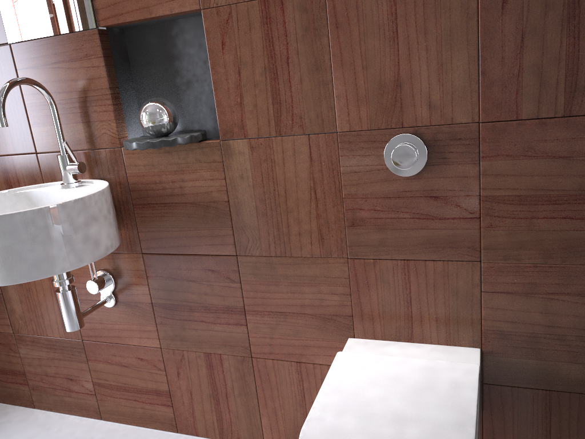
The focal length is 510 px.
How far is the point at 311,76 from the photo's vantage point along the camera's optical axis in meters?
1.18

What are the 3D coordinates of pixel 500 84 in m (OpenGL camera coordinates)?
(0.43, 0.28, -1.04)

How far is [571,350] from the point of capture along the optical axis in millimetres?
1147

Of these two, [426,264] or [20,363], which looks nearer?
[426,264]

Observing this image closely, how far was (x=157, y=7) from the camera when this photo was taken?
1268 mm

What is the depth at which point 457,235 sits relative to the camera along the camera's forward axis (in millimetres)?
1168

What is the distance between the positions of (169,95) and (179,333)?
0.71 m

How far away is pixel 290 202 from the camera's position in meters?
1.30

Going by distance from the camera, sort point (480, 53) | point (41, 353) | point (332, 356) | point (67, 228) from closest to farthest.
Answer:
point (480, 53) → point (67, 228) → point (332, 356) → point (41, 353)

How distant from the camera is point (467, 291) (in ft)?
3.93

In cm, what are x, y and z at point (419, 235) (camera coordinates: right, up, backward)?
(30, -4, -120)

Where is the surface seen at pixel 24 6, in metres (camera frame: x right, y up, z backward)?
(-0.74, 0.59, -1.40)

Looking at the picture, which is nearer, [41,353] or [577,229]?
[577,229]

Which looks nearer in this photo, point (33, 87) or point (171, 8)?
point (171, 8)

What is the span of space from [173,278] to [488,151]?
0.93 meters

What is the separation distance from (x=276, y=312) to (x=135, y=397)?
2.17 feet

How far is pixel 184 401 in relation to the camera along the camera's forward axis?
64.1 inches

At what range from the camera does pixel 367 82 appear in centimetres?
114

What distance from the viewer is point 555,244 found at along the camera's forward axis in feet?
3.59

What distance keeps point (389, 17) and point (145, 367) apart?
1.27 metres

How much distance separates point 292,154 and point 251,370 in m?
0.66

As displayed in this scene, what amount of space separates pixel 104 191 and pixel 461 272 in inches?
36.1

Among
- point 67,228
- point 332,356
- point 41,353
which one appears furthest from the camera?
point 41,353
